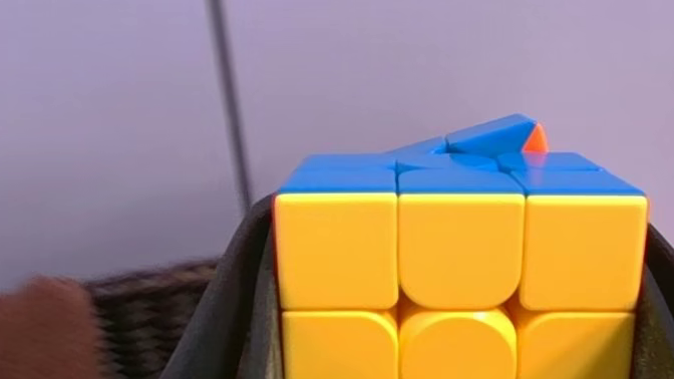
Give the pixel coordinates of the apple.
Apple not visible.
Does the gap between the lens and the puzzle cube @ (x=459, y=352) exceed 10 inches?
No.
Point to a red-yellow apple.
Not visible.
